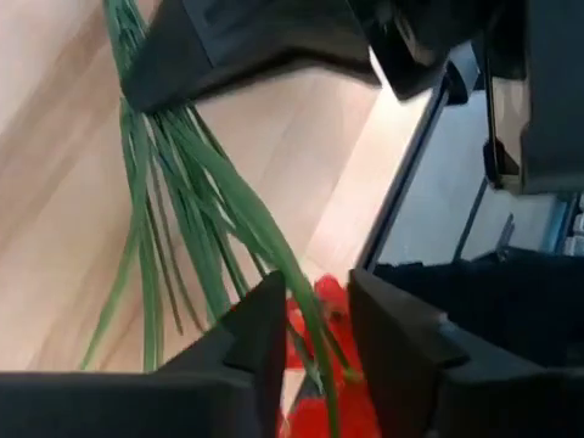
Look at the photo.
1. Let me check the distance from the spot at pixel (286, 118) to the spot at pixel (151, 83). Report lengths in cm. Number only.
8.2
2. I'm trying to tell which is farther from the camera, the spot at pixel (151, 83) or the spot at pixel (365, 108).
spot at pixel (365, 108)
3. please estimate depth for the spot at pixel (96, 132)
Report lengths in cm. Number only.
13.4
4. Find the distance between the spot at pixel (365, 108) and the spot at pixel (239, 314). Report lengths in cm. Number only.
18.2
5. Let me check the distance from the spot at pixel (96, 132) to the spot at pixel (270, 18). Report lengths in cm. Number only.
7.3
6. How far does the spot at pixel (270, 18) lie from the point of view of this shot? Report lengths in cm. Number only.
10.2
7. Guess how far the spot at pixel (239, 314) is from the lens. Report lengths in cm. Number only.
7.5
